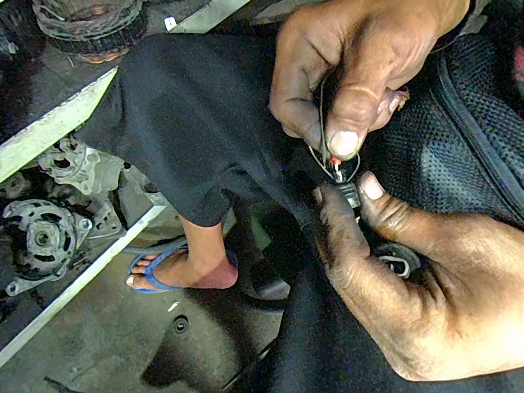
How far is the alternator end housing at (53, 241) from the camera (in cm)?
52.8
